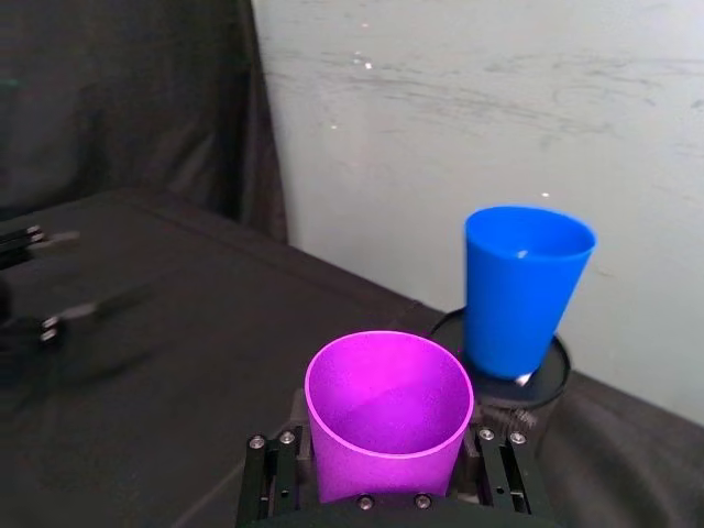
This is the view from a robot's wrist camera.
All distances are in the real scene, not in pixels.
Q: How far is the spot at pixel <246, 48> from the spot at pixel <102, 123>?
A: 0.304 meters
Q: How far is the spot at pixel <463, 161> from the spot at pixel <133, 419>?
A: 0.548 meters
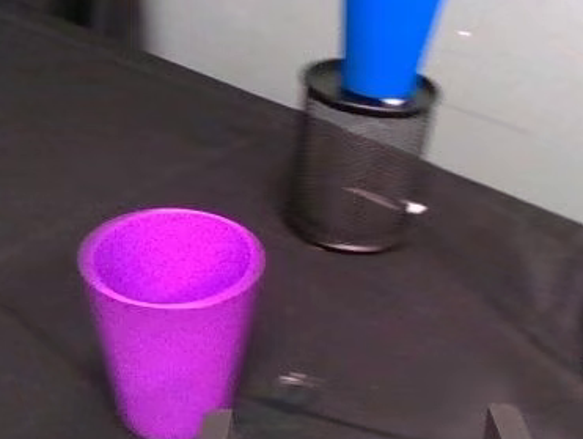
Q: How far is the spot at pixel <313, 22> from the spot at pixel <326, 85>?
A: 0.534 meters
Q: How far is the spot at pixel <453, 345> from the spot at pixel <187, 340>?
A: 0.167 meters
